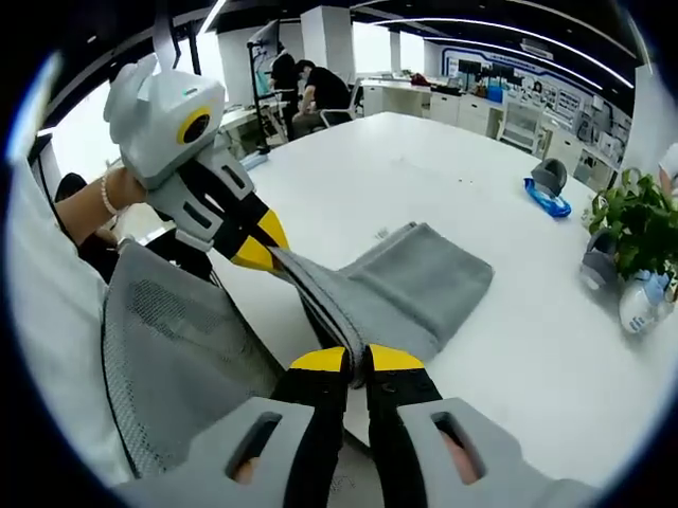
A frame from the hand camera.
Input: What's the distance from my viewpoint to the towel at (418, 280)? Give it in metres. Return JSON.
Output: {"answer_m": 0.32}
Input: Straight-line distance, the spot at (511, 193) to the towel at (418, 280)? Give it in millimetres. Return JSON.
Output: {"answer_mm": 444}
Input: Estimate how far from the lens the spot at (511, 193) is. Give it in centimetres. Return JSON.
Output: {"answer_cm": 50}
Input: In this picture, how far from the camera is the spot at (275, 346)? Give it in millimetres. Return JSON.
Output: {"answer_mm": 275}
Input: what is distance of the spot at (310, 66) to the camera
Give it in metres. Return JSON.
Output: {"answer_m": 1.77}
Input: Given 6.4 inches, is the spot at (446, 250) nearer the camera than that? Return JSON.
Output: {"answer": false}
